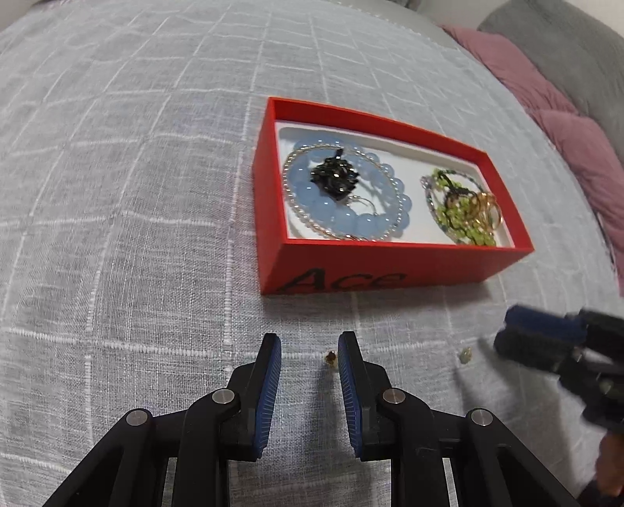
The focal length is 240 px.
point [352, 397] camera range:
3.1 inches
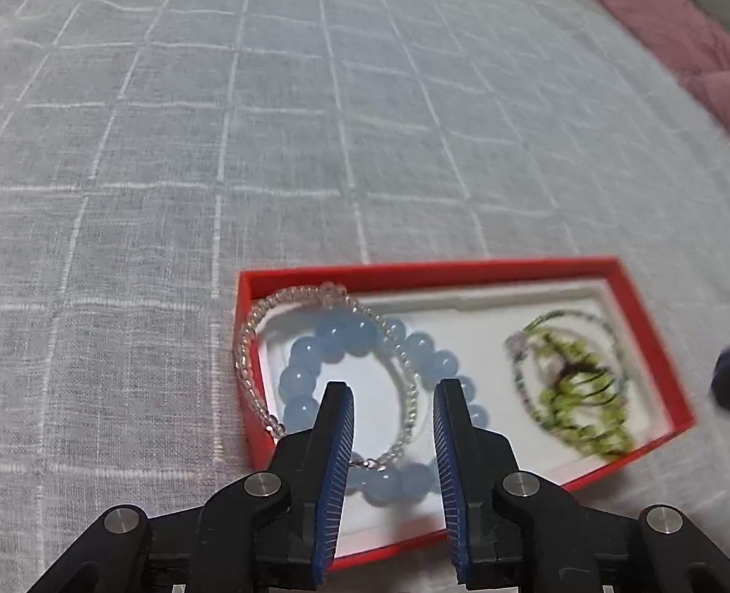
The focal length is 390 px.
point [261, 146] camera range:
9.5 inches
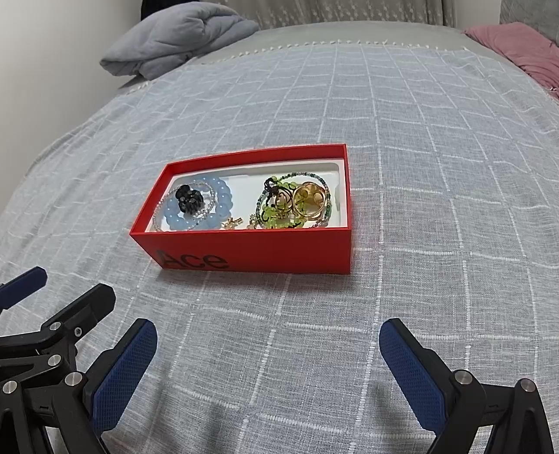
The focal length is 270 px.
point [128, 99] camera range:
28.9 inches
